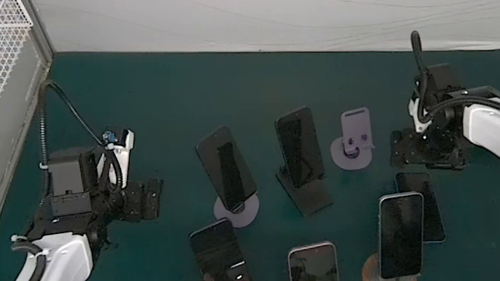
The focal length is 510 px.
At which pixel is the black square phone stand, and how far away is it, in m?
(310, 192), 0.993 m
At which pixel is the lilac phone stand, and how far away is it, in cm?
(353, 150), 100.7 cm
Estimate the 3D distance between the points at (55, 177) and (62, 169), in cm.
1.4
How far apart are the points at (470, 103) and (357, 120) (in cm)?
31.1
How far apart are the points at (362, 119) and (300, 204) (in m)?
0.201
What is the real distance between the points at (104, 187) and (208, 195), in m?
0.186
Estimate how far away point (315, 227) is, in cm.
97.2
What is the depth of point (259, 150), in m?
0.918
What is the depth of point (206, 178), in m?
0.887
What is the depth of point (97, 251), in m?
0.657
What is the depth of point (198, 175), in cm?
88.1
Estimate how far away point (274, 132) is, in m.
0.906
